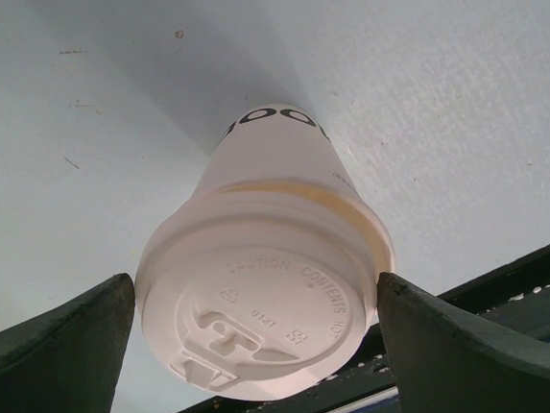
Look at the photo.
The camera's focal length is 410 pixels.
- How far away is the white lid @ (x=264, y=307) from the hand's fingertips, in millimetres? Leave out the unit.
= 16
